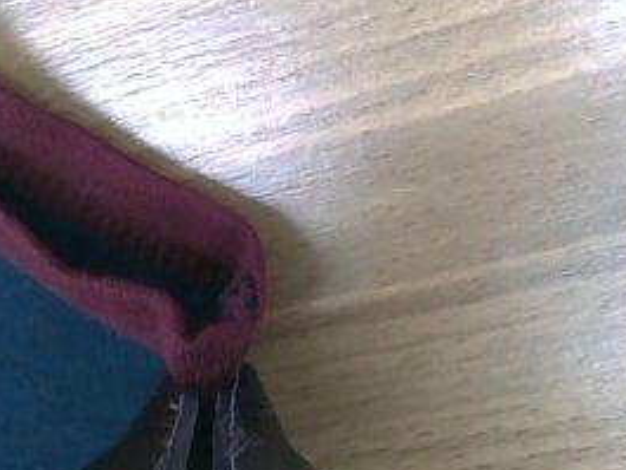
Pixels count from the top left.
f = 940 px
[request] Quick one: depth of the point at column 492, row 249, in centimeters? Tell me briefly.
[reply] Looking through the camera, the point at column 492, row 249 is about 14.0 cm away.
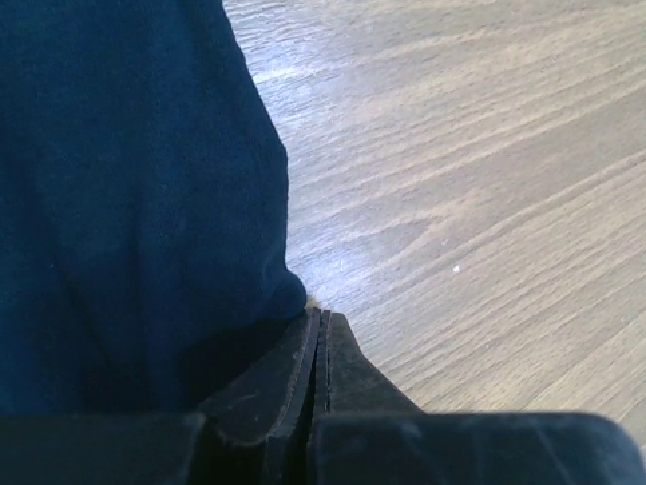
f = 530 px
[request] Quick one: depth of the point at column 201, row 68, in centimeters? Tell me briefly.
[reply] Looking through the camera, the point at column 201, row 68 is about 12.6 cm away.
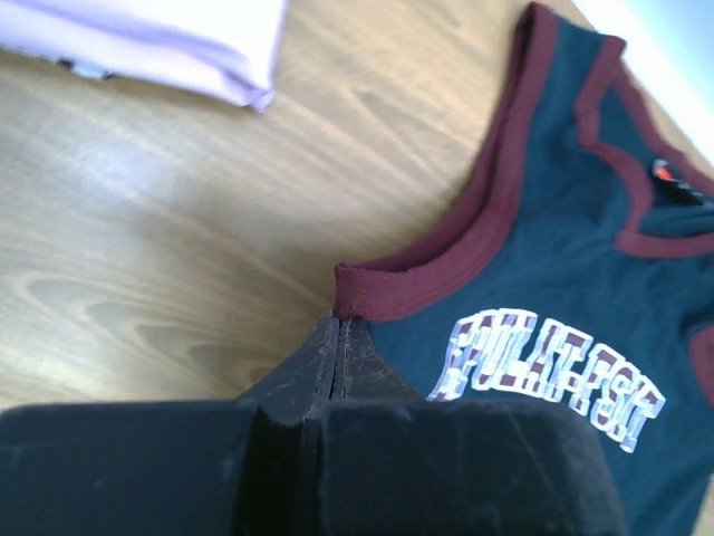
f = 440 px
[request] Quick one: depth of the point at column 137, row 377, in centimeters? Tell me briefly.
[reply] Looking through the camera, the point at column 137, row 377 is about 22.1 cm away.
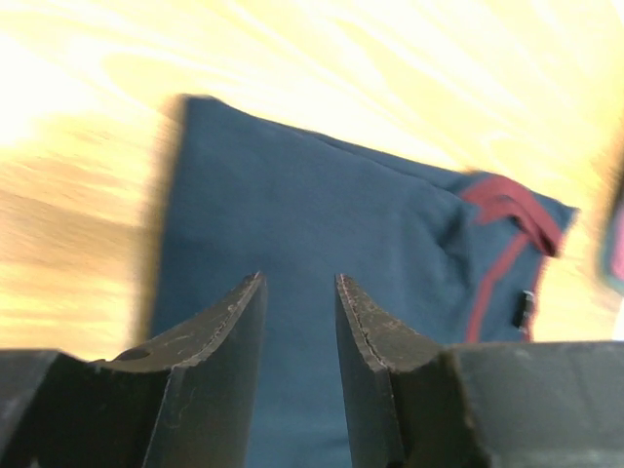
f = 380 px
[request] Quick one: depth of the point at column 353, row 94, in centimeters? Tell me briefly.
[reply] Looking through the camera, the point at column 353, row 94 is about 23.6 cm away.
